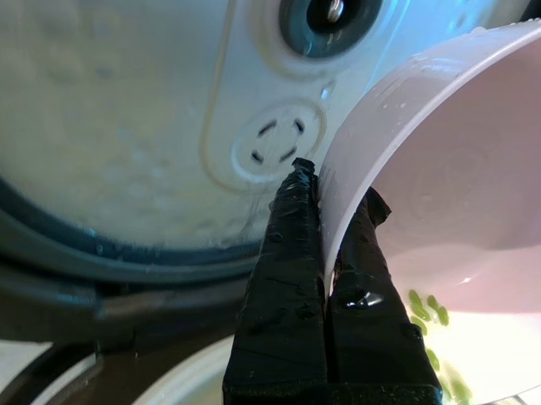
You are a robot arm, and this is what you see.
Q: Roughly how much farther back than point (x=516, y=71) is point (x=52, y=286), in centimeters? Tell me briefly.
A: Something like 2.7 cm.
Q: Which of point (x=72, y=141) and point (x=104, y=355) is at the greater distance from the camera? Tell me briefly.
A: Farther: point (x=104, y=355)
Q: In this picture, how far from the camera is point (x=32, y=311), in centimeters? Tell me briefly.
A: Around 15.6 cm.
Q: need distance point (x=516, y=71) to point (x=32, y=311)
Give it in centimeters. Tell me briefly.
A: About 19.3 cm.
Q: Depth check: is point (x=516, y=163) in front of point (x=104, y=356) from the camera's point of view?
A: yes
